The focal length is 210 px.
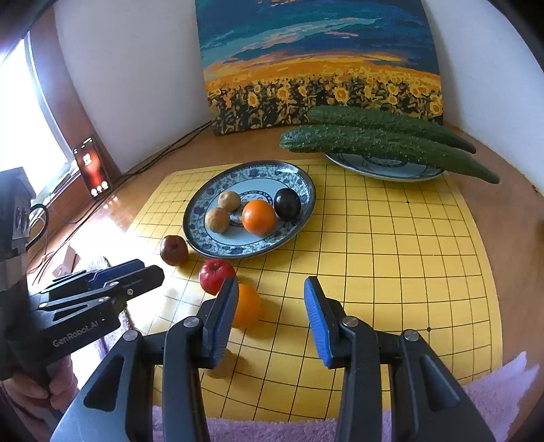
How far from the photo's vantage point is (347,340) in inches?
2.70

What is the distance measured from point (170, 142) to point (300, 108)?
347mm

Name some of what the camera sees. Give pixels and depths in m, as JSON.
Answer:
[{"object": "yellow board", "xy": [391, 272], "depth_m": 0.149}]

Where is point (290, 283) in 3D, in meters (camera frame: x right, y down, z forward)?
(0.015, 0.045, 0.164)

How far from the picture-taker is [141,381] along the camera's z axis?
0.046m

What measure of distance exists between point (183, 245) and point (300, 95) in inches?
13.08

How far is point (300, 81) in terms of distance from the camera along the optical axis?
317mm

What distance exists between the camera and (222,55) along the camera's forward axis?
1.023ft

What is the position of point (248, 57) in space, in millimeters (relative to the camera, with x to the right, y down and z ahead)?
(-47, -335, 309)

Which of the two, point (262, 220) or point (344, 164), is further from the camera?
point (344, 164)

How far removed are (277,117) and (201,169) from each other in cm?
18.0

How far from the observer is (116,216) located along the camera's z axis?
310 millimetres

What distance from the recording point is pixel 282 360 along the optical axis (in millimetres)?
125

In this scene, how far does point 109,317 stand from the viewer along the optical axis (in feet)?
0.268

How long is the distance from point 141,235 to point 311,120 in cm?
31.2

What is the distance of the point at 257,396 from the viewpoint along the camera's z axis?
0.360 ft

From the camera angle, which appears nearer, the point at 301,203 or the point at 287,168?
the point at 301,203
